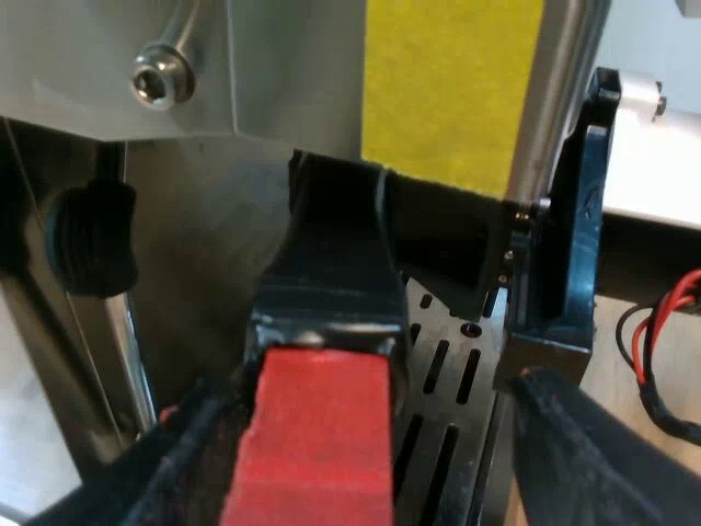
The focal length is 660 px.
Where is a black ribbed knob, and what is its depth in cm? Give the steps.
Position in the image: (93, 236)
Edges: (90, 182), (93, 297)
Apparent span = sqrt((93 - 90)^2 + (297 - 182)^2) = 115 px
True span ≈ 2.9 cm
Depth = focal length * true span / apparent span = 660 * 2.9 / 115 = 16.6 cm
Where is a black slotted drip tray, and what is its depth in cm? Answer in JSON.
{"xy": [438, 378], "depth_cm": 30.6}
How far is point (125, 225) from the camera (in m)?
0.171
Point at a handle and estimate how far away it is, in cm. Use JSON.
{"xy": [329, 296], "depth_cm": 11.3}
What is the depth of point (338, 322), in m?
0.108
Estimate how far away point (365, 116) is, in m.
0.108
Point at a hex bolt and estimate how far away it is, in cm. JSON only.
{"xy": [162, 79], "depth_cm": 11.5}
